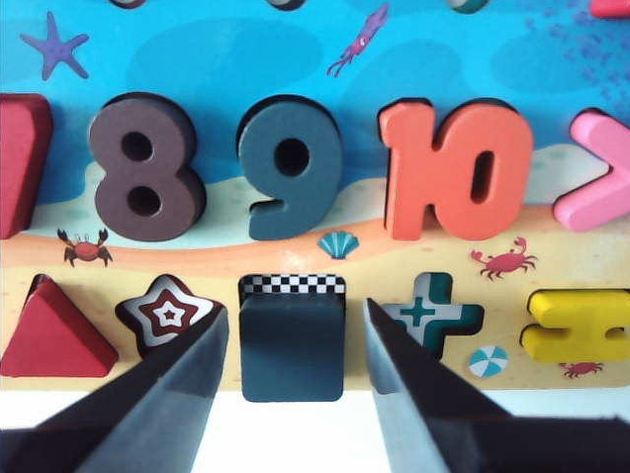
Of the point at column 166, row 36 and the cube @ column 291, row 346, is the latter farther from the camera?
yep
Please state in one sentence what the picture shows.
The picture shows two dark gripper fingers on either side of a dark blue square block, which is partly out of its checkered slot in a sea-themed puzzle board with colourful number and symbol pieces.
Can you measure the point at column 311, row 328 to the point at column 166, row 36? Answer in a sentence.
I'd say 9.0 cm.
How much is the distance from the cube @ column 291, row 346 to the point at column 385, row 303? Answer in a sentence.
I'd say 3.3 cm.
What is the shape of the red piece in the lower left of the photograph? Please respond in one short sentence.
The red piece in the lower left is triangular.
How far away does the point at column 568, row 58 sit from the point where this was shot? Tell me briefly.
Around 11.7 cm.
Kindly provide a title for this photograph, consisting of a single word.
Puzzle
